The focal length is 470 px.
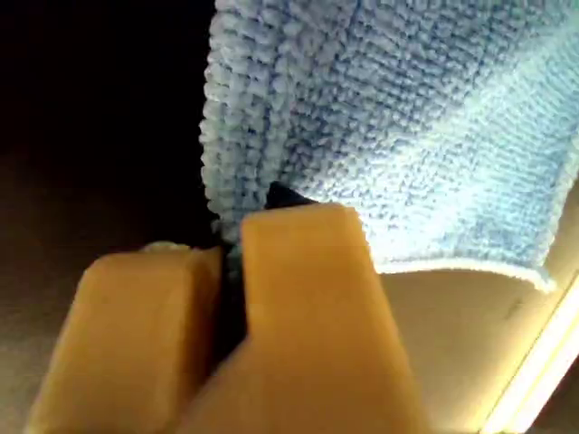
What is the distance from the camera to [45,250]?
5.07 inches

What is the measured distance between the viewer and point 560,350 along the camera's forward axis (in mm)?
326

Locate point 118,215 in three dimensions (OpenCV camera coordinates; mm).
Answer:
(-51, -5, 134)

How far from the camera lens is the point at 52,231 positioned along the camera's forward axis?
0.127 metres

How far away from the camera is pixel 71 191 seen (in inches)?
4.91

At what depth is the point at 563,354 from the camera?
1.078 ft

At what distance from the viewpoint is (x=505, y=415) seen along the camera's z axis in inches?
13.44

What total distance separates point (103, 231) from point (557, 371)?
33.2 cm

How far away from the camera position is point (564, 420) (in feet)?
1.294

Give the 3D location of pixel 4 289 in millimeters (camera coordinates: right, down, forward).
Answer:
(-81, 15, 129)

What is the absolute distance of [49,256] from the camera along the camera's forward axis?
130 mm

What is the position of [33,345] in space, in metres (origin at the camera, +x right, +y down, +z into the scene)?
(-0.080, 0.034, 0.140)

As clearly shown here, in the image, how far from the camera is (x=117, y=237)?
0.136 m
